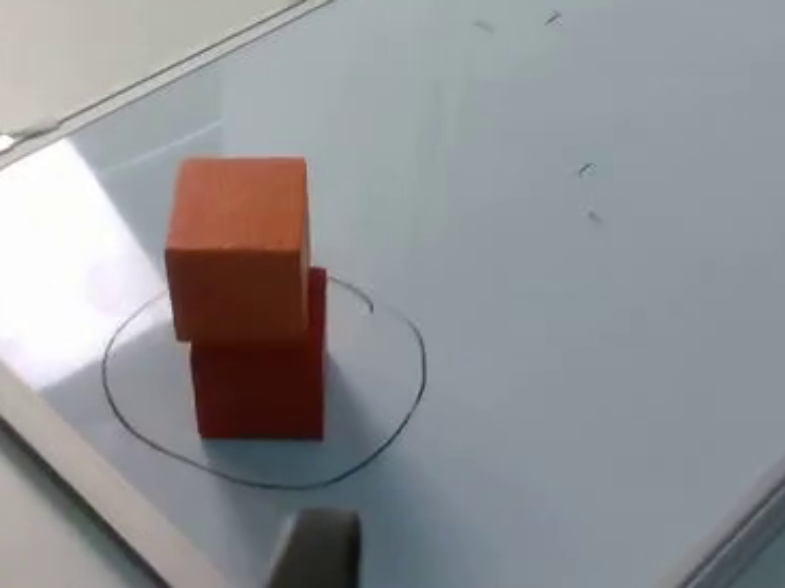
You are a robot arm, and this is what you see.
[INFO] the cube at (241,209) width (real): 4.9 cm
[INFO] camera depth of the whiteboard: 64.3 cm
